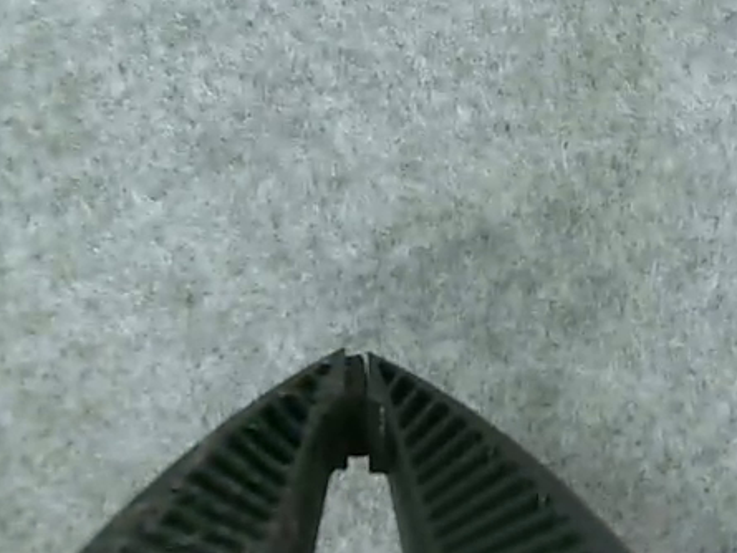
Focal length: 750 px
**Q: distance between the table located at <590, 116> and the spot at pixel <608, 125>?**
0.5 centimeters

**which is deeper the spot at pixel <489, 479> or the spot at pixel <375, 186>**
the spot at pixel <375, 186>

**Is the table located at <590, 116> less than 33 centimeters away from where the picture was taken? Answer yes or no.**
yes

